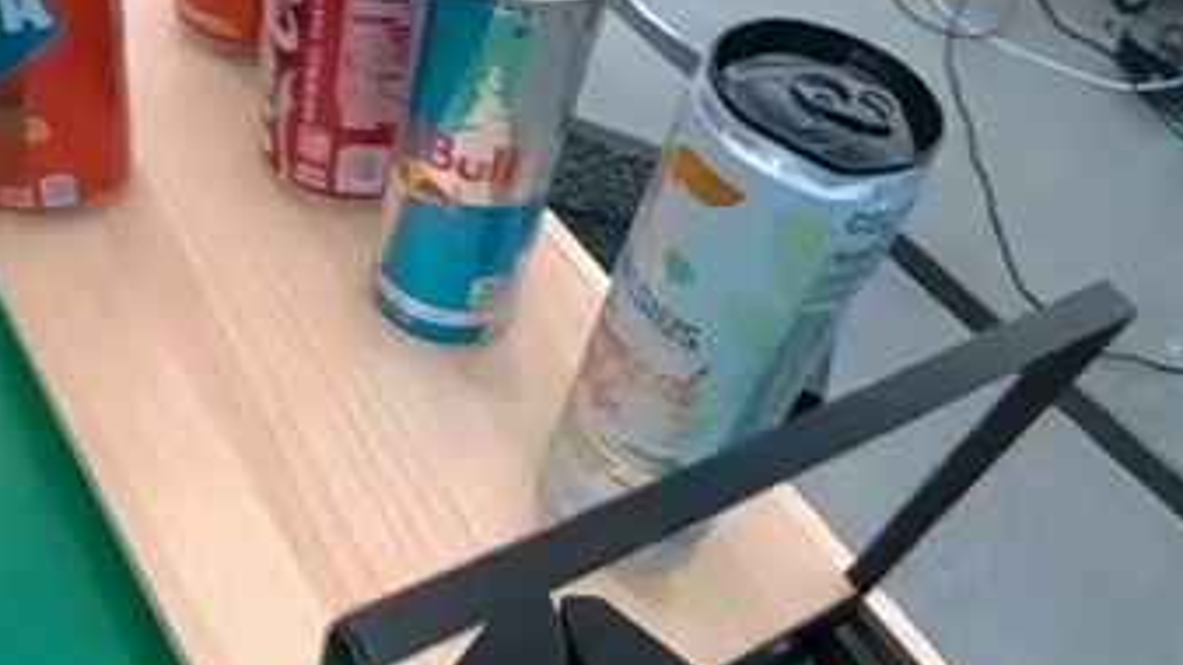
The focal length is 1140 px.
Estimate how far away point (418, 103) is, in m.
0.339
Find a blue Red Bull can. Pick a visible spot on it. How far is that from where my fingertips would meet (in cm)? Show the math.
Where the fingertips would meet: at (562, 642), depth ≈ 10.9 cm
Blue Red Bull can: at (481, 124), depth ≈ 33.1 cm
Forward = object depth - fingertip depth = 33.1 - 10.9 = 22.2 cm
Right of the fingertips ≈ -0.2 cm
Down from the fingertips ≈ -11.3 cm
Total distance = sqrt(forward^2 + right^2 + down^2) = sqrt(22.2^2 + (-0.2)^2 + (-11.3)^2) = 24.9 cm
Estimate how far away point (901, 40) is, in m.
2.370
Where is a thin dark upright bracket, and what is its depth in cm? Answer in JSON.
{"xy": [719, 498], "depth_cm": 20.7}
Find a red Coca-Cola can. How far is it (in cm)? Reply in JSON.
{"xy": [358, 5], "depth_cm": 36.6}
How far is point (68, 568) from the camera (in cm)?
38.1
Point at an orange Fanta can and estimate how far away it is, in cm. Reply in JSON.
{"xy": [26, 19], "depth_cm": 34.0}
